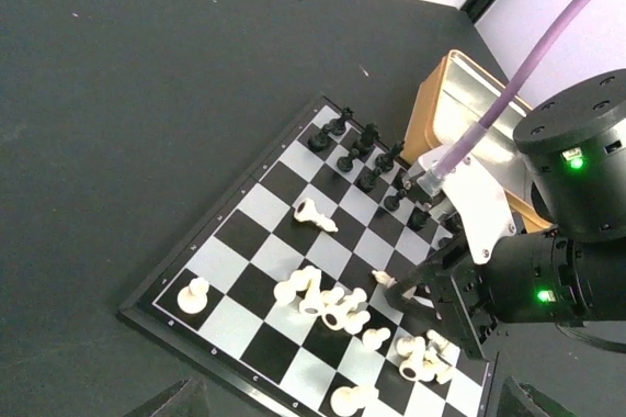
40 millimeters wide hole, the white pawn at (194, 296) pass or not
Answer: yes
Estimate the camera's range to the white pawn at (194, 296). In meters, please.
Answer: 0.270 meters
